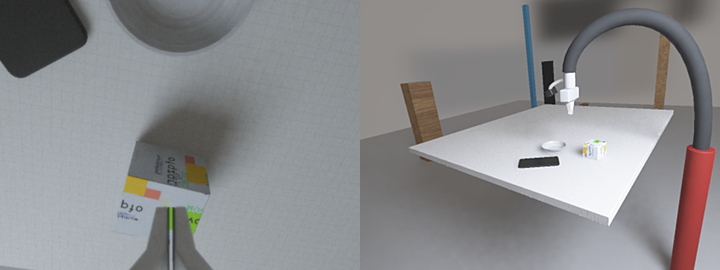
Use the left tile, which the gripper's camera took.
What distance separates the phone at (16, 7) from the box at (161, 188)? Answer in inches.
~7.1 in
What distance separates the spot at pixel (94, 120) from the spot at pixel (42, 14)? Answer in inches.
~3.9 in
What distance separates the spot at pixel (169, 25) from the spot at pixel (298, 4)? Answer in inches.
~4.0 in
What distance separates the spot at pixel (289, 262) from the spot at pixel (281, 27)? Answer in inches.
~10.9 in
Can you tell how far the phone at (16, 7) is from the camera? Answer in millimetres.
About 213 mm.
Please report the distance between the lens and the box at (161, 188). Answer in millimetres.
It's 233 mm away.
